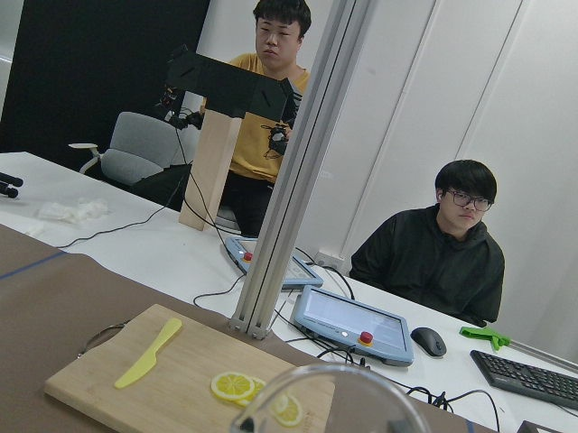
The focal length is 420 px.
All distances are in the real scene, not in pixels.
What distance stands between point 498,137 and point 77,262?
7.515 feet

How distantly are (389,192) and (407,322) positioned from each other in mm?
1424

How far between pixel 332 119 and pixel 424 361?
2.351 ft

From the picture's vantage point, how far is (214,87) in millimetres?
1302

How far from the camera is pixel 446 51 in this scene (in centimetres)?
231.5

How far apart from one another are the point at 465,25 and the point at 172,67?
1723 mm

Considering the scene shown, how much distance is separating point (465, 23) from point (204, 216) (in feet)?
6.036

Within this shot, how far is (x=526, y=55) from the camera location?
2.244 m

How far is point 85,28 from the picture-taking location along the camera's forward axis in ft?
8.369

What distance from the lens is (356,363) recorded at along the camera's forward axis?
3.080 feet

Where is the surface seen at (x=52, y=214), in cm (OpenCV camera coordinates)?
(-66.2, -0.2, 116.4)

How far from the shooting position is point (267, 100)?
1271mm

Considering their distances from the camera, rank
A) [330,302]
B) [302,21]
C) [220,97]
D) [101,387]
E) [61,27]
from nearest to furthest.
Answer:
[101,387] < [330,302] < [220,97] < [302,21] < [61,27]

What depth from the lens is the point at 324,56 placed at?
60.6 cm

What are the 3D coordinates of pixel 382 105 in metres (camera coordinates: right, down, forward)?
(0.541, -0.639, 2.444)

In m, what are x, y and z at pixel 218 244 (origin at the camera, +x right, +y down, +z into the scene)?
(-0.234, 0.094, 1.359)

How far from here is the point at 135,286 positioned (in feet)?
2.549

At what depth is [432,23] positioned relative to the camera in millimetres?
2292

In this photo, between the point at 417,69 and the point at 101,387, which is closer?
the point at 101,387

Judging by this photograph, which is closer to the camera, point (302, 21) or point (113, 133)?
point (302, 21)

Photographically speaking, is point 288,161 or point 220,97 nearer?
point 288,161

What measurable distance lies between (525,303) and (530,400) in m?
1.733

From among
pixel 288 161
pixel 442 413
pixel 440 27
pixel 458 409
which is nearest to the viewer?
pixel 288 161
